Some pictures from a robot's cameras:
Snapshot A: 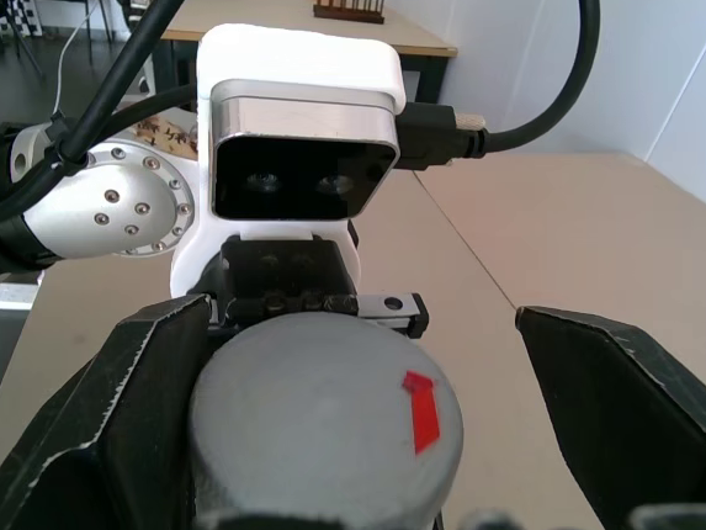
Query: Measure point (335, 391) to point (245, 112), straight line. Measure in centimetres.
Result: around 5.8 centimeters
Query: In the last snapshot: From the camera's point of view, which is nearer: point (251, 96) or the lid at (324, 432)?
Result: the lid at (324, 432)
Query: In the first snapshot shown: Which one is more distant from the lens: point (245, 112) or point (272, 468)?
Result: point (245, 112)
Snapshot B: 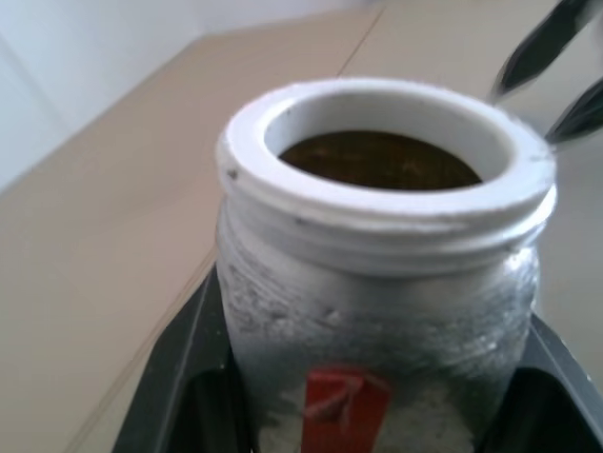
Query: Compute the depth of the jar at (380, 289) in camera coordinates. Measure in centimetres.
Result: around 5.1 centimeters
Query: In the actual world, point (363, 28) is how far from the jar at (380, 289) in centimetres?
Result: around 63.7 centimeters
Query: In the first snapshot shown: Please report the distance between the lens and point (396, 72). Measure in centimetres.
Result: around 11.2 centimeters
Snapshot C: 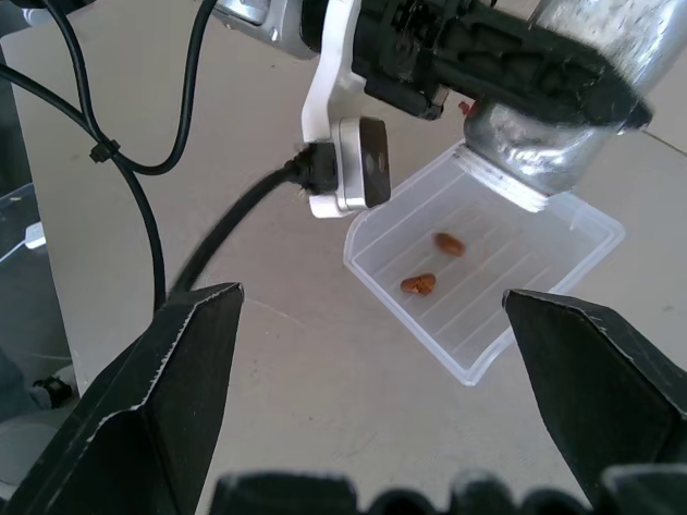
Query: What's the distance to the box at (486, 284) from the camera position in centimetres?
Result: around 25.8 centimeters
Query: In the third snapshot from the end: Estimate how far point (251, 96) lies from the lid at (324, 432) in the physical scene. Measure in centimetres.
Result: around 6.8 centimeters
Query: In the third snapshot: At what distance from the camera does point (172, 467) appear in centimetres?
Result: around 6.5 centimeters
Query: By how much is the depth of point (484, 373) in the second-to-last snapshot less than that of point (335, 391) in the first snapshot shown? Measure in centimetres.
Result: 2.7 centimeters
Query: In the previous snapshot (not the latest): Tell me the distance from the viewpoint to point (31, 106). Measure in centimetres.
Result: around 59.0 centimeters
